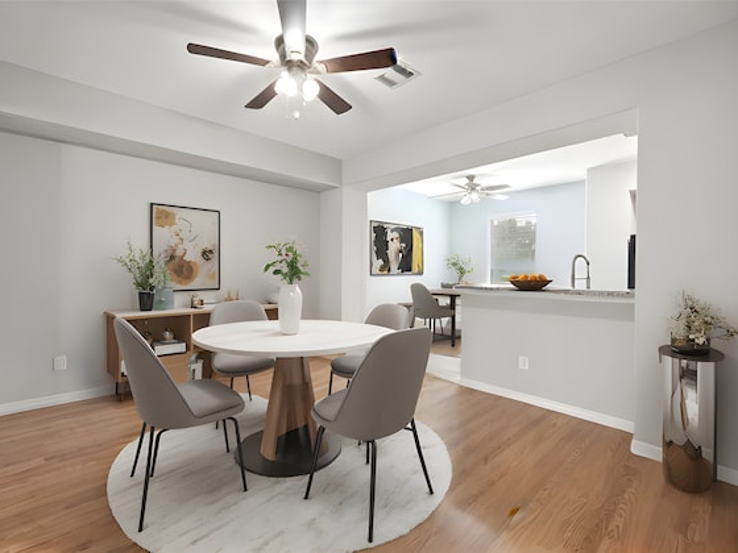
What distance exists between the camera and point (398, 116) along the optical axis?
3.48 meters

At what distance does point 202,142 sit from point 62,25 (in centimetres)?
140

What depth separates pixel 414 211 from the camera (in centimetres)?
717

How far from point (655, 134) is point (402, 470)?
2527 millimetres

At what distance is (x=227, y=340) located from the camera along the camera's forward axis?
2.01m

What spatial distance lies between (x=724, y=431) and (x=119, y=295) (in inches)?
178

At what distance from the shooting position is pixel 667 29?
229 centimetres

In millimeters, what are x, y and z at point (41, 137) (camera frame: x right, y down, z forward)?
(-2682, -1138, 2998)

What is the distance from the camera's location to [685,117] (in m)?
2.33

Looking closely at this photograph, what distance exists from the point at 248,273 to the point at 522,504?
11.5 feet

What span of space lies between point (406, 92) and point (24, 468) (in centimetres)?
355

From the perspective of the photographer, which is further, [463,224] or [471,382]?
[463,224]

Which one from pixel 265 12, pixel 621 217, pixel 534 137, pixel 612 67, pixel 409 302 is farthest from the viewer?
pixel 409 302

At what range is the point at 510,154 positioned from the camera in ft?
11.5

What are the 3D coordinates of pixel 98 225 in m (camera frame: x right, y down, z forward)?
(-2.44, -0.46, 3.32)

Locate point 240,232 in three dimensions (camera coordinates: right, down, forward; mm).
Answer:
(-1488, -510, 4329)

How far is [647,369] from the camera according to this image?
2455 millimetres

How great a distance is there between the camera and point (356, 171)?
4626 millimetres

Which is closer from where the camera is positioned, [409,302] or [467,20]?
[467,20]

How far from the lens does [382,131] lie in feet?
12.6

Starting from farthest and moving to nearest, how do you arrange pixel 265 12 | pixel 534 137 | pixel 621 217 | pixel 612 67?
pixel 621 217, pixel 534 137, pixel 612 67, pixel 265 12

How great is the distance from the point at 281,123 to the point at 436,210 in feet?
15.3

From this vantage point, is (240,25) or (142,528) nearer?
(142,528)
